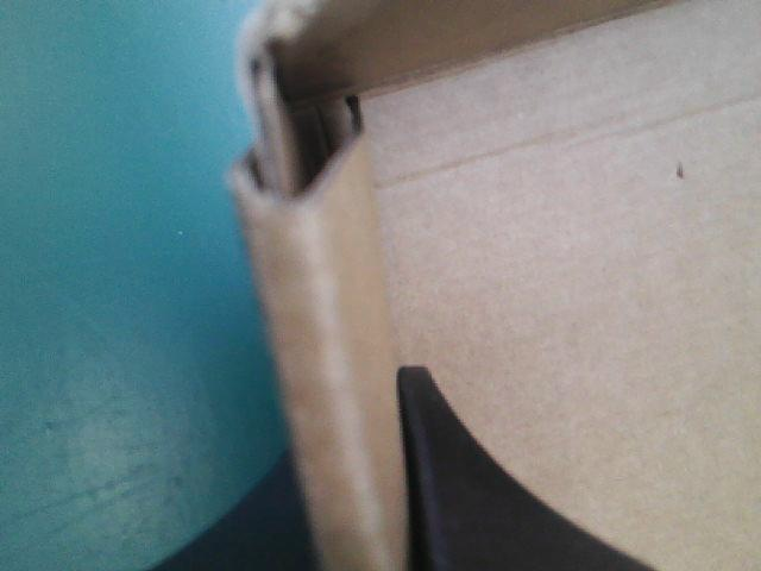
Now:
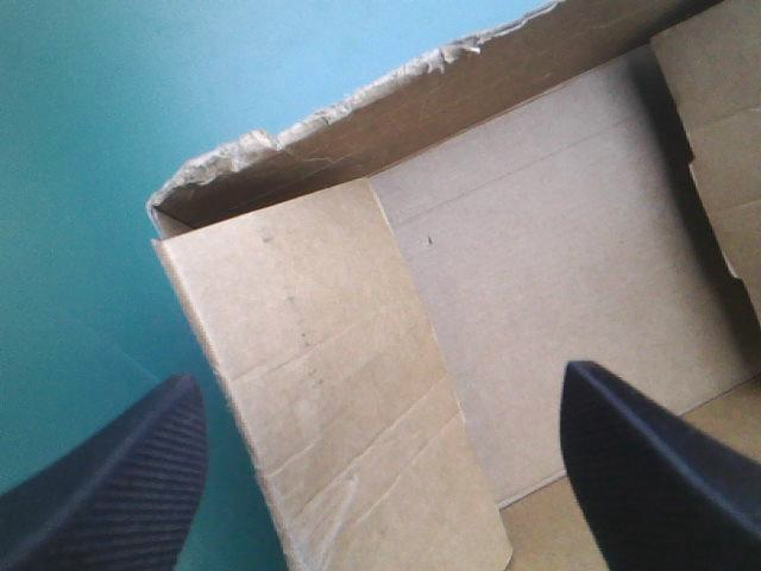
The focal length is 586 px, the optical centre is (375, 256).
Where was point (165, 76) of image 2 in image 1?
out of view
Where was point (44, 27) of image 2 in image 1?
out of view
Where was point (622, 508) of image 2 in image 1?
on the gripper
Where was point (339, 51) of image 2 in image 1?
out of view
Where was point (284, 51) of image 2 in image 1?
out of view
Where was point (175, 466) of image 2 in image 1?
on the gripper
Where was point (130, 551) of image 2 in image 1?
on the gripper
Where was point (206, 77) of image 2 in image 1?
out of view
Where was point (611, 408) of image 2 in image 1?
on the gripper
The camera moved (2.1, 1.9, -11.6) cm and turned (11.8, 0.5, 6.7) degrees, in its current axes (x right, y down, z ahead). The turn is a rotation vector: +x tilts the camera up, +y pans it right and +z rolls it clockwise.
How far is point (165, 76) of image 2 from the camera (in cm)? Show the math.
Match in image 1: out of view, so can't triangulate
Depth by eye ~ 32.7 cm
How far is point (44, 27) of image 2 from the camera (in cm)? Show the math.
Match in image 1: out of view, so can't triangulate
Depth by eye ~ 32.8 cm
